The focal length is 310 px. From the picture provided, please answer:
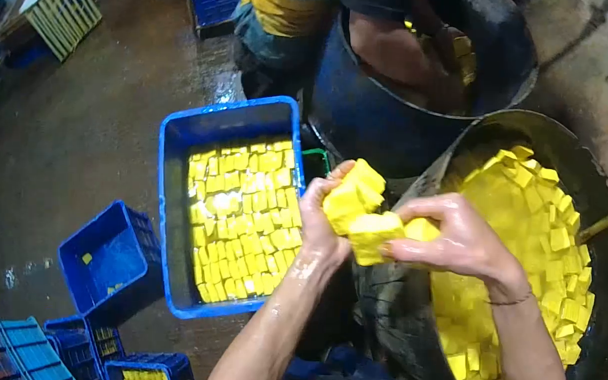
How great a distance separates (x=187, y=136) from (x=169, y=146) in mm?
60

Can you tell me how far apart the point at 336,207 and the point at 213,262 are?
20.88 inches

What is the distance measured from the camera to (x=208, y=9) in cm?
150.8

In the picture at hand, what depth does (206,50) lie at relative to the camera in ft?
5.258

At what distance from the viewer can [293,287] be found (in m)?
0.352

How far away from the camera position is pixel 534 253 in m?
0.507

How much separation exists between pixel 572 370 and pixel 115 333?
1.778 m

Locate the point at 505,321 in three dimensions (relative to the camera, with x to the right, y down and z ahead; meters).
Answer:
(0.198, 0.135, 0.242)

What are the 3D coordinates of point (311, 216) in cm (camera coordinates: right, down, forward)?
(0.8, 3.2, 37.0)

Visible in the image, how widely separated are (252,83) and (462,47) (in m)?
0.575

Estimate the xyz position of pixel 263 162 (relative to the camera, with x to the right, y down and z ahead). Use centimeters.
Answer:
(-11.3, -7.5, 85.7)

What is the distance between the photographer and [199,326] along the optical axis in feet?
4.232

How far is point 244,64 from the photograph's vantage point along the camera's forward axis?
77.3 centimetres

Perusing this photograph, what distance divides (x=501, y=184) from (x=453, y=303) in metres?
0.272

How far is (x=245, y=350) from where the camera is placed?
0.306 metres

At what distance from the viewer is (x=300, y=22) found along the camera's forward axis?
0.603 metres

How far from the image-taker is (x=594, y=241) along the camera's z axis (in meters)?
0.473
